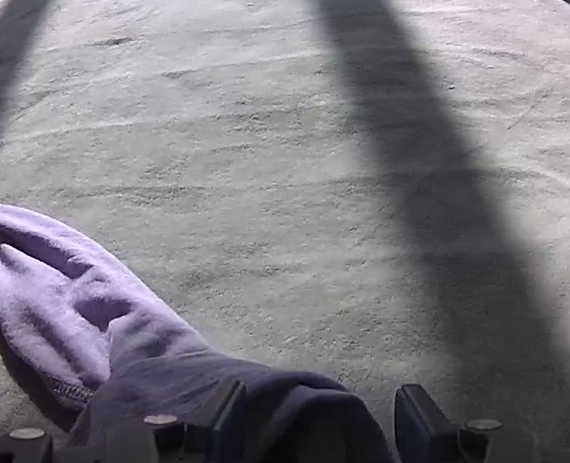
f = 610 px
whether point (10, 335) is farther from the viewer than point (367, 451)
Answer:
Yes.
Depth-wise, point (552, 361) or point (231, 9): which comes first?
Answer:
Point (552, 361) is nearer the lens.
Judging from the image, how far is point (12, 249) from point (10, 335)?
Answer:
I get 5.7 cm.
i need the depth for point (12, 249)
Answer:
Point (12, 249) sits about 29.6 cm away.
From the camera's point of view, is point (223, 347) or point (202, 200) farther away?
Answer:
The more distant is point (202, 200).
